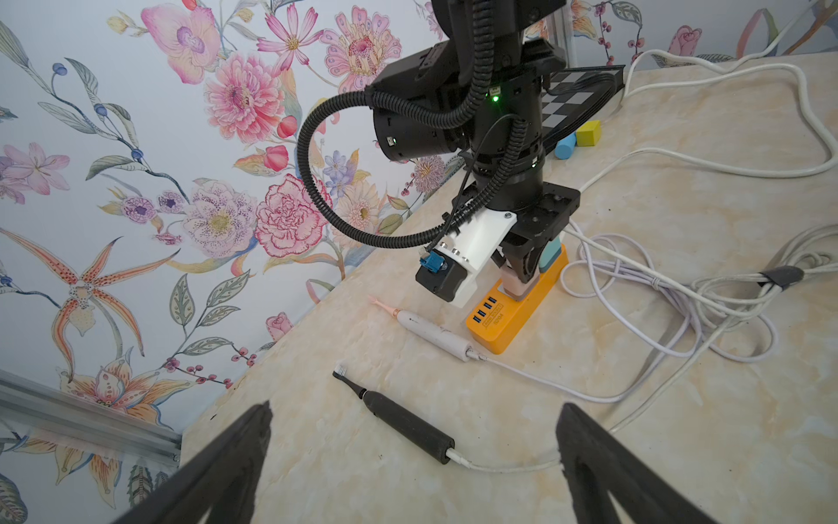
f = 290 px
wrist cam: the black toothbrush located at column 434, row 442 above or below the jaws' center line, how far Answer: down: 213mm
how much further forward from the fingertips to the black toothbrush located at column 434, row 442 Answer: 128mm
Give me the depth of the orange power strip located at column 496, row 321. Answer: 352mm
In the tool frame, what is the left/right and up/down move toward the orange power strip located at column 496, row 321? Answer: right: 97mm, down: 137mm
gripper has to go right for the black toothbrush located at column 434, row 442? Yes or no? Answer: yes
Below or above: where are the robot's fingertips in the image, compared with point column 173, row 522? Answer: above
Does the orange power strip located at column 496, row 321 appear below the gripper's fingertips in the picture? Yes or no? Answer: no
